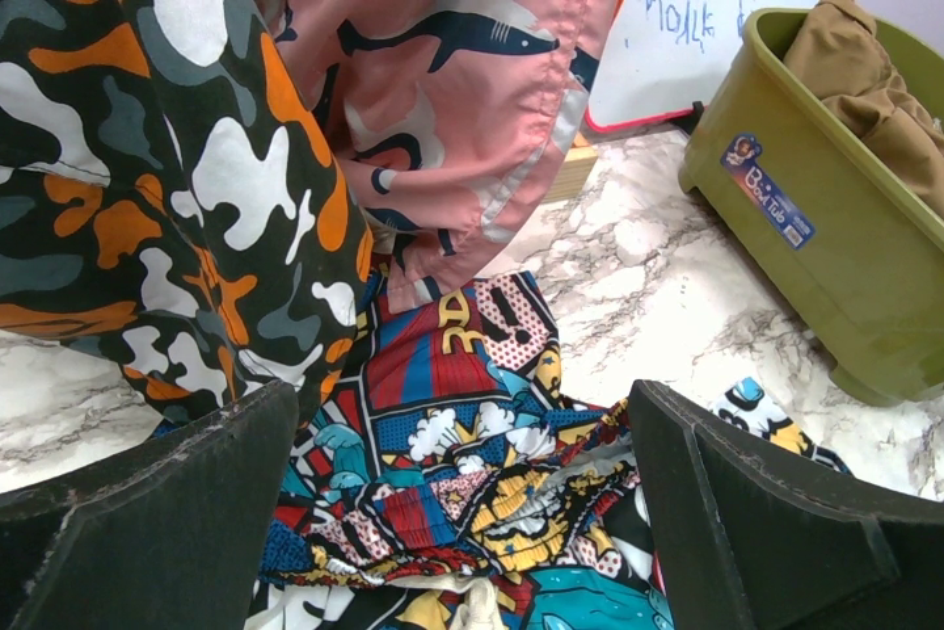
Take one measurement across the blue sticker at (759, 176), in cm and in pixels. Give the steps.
Physical size ≈ 11.8 cm
Edges: (732, 143), (809, 239)
Size in pixels = √((809 − 732)² + (239 − 143)²) = 123 px
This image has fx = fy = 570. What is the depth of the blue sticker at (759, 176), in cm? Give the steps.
Depth = focal length × physical size ÷ size in pixels = 570 × 11.8 ÷ 123 = 54.7 cm
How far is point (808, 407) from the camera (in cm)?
49.4
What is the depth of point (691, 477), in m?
0.105
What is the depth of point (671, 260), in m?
0.555
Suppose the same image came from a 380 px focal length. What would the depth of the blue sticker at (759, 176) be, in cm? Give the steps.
Depth = focal length × physical size ÷ size in pixels = 380 × 11.8 ÷ 123 = 36.5 cm
